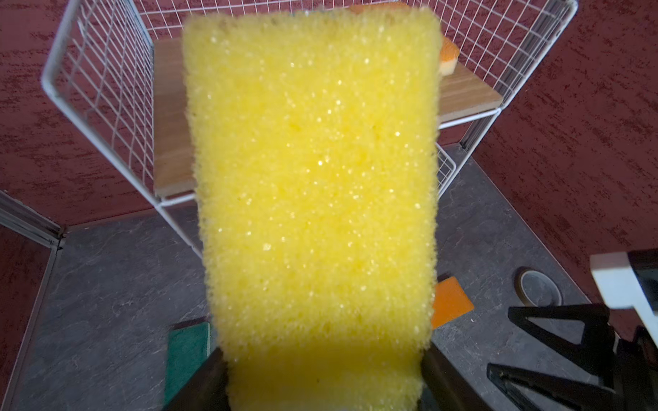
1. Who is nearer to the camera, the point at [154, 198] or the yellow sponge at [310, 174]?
The yellow sponge at [310, 174]
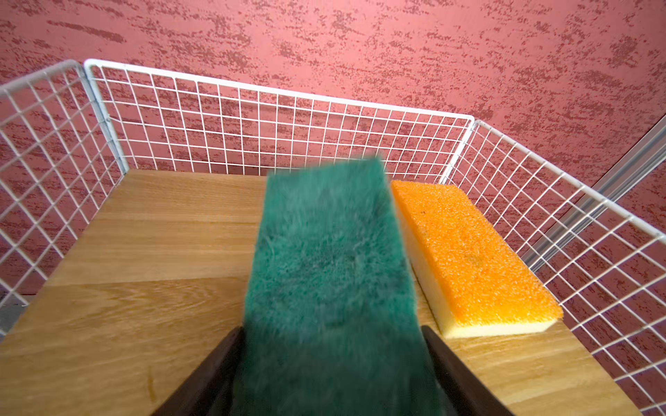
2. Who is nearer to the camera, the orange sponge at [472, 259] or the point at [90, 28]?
The orange sponge at [472, 259]
